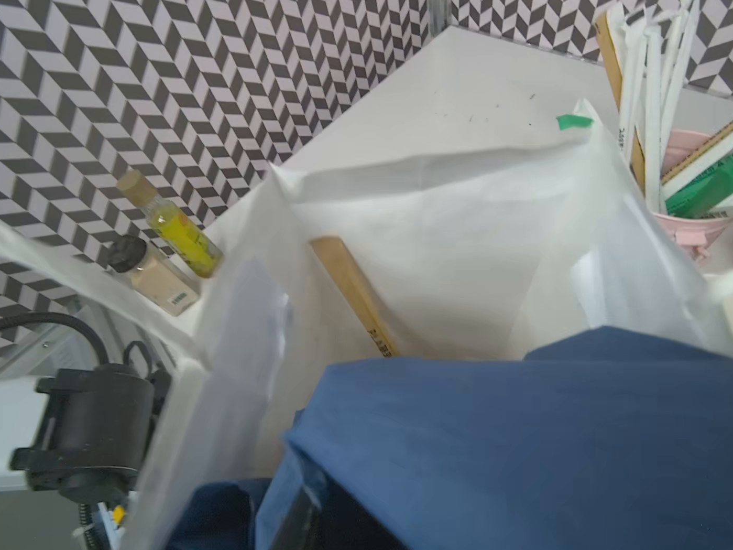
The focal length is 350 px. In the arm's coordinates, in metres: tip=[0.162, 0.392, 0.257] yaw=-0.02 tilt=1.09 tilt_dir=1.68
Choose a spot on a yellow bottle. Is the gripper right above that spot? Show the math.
Yellow bottle: at (184, 231)
Where the gripper would land: (413, 527)
Error right in the picture ≈ -0.236 m
Error up in the picture ≈ 0.273 m
Picture right, in the arm's axes = (cos(yaw), sin(yaw)) = (cos(-0.02), sin(-0.02)) = (1.000, -0.020)
Picture up, in the arm's axes = (-sin(yaw), cos(yaw)) = (0.020, 1.000)
Move = error right × picture right + error up × picture up = -0.236 × (1.000, -0.020) + 0.273 × (0.020, 1.000) = (-0.231, 0.278) m
Goal = tip + move = (0.162, 0.392) + (-0.231, 0.278) = (-0.069, 0.670) m
Distance to move = √((-0.231)² + 0.278²) = 0.361 m
Lined up (within 0.02 m)? 0.361 ≥ 0.02, so no
